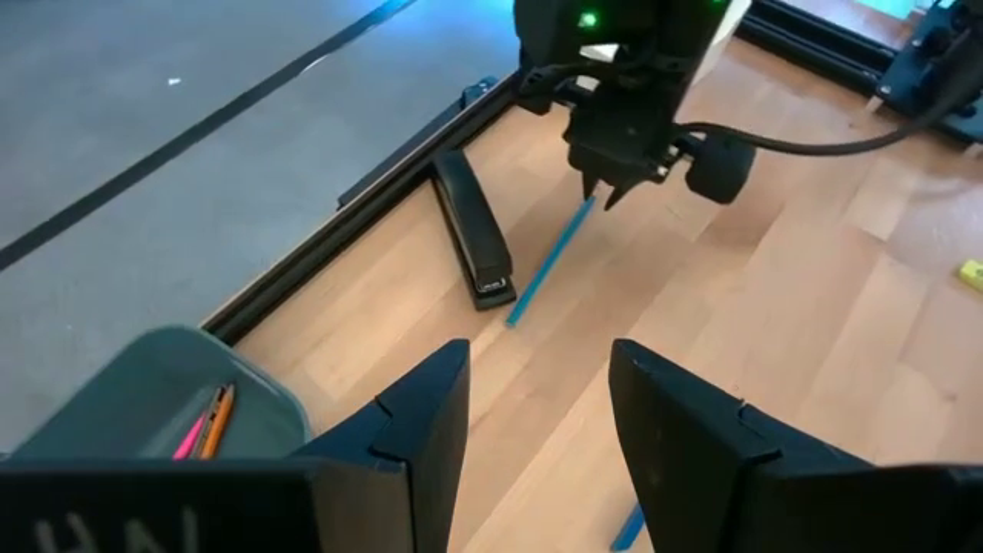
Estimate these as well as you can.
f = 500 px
Toward which side of the image, left or right, must the blue-grey bin located at <139, 383> move to be horizontally centred?
=> Right
Which sideways direction should the gripper take to stay clear of the orange pencil located at <220, 420>?
=> Right
In which vertical direction within the image would the gripper move away from the blue-grey bin located at <139, 383>?
=> Up
As seen in this image, should the gripper go down or up to get clear of the orange pencil located at <220, 420>?
=> Up
